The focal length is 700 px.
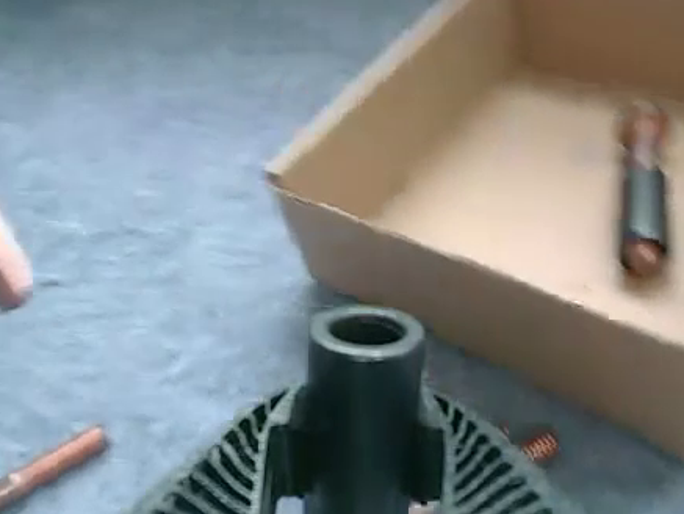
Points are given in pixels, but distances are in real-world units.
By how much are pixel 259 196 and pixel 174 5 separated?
0.221 m

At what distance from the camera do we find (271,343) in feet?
0.848

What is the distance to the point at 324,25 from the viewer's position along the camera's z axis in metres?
0.409

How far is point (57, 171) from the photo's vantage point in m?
0.375

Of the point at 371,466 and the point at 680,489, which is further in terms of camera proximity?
the point at 680,489

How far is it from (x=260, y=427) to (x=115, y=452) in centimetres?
15.1

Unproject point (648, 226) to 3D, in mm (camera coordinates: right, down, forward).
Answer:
(100, -10, 224)

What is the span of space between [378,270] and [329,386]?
0.123 meters

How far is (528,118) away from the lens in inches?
11.95

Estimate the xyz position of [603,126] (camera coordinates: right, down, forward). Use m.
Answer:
(0.109, -0.055, 0.288)

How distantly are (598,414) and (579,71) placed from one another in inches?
6.80

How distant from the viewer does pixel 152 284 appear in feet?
0.975

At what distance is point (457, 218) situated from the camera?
0.897 feet

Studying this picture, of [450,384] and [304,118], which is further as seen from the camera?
[304,118]

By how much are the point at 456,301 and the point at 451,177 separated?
95 mm

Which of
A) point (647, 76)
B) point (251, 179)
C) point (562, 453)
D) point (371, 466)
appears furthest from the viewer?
point (251, 179)

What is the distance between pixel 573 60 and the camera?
0.309 meters

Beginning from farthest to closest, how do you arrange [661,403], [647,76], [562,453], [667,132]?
1. [647,76]
2. [667,132]
3. [562,453]
4. [661,403]

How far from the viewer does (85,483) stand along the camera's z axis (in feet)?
0.783

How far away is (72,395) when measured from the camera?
26.7cm

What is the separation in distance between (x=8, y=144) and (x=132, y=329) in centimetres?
18.4

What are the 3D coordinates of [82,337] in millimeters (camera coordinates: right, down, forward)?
(-101, 32, 286)

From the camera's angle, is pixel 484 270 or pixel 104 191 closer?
pixel 484 270
